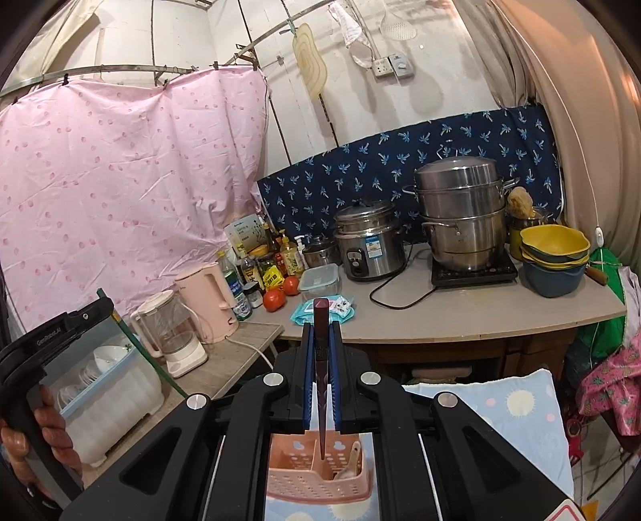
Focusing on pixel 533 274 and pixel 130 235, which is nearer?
pixel 533 274

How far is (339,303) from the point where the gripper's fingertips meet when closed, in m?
0.63

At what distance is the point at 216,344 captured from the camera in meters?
0.73

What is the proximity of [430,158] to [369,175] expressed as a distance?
273 millimetres

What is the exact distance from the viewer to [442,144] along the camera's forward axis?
816 millimetres

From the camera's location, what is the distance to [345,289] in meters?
0.91

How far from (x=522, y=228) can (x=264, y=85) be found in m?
1.38

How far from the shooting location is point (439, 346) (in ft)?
2.12

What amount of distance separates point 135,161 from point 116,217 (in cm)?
23.4

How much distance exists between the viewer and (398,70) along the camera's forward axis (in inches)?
31.41

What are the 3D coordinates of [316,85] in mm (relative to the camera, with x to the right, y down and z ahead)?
(-22, -740, 798)

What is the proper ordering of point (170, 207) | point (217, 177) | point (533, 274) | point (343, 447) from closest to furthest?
1. point (343, 447)
2. point (533, 274)
3. point (170, 207)
4. point (217, 177)

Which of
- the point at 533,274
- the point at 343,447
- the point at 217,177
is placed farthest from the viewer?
the point at 217,177

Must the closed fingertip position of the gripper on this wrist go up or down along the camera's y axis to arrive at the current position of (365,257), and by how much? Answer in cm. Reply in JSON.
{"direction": "up", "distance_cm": 7.8}

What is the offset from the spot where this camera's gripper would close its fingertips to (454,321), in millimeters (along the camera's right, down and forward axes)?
(333, 95, 426)

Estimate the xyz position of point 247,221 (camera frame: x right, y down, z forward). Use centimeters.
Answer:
(-38.7, -24.7, 123.3)

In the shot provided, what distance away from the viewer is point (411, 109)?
2.922 ft

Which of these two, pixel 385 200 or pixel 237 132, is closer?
pixel 385 200

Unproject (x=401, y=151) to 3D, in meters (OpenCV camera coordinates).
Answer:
(0.323, -0.483, 0.899)

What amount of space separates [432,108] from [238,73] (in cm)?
97.3

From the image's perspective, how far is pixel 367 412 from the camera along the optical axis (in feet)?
0.20

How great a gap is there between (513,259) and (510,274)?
19.3cm

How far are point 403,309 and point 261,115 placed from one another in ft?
3.88

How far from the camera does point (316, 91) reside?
32.23 inches

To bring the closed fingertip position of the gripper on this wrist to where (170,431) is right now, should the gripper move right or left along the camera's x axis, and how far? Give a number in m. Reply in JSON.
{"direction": "left", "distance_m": 0.040}

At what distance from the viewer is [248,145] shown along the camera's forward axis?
1.11 meters

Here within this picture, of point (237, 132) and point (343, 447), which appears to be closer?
point (343, 447)
